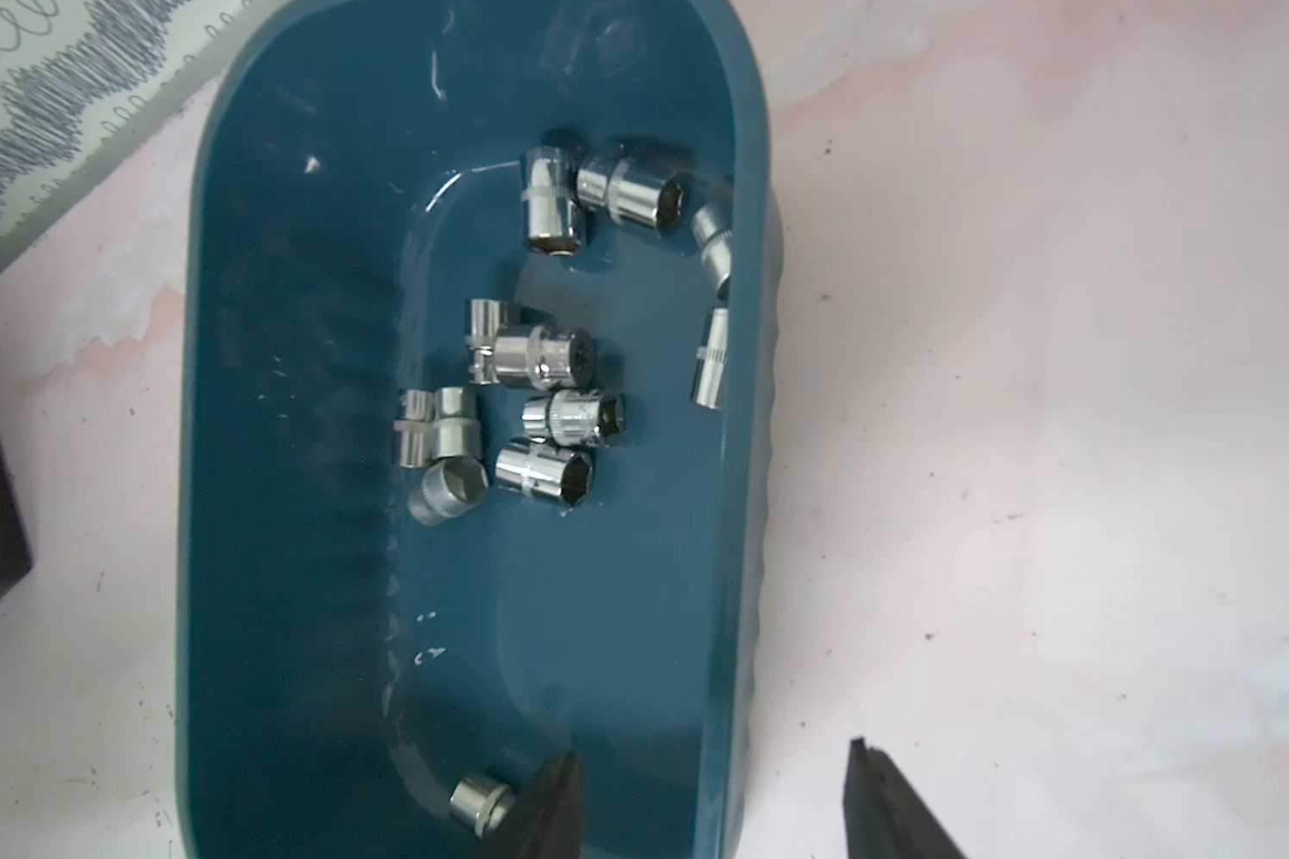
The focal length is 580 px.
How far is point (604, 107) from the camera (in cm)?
16.5
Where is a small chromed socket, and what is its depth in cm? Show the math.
Position in the image: (546, 471)
Opposite edges: (497, 456), (590, 483)
Size in the image = sqrt((590 - 497)**2 + (483 - 456)**2) = 97 px
Physical size ~ 3.1 cm
Depth = focal length * physical size / size in the image = 580 * 3.1 / 97 = 18.5 cm
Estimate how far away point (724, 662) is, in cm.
10.9
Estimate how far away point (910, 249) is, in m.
0.16
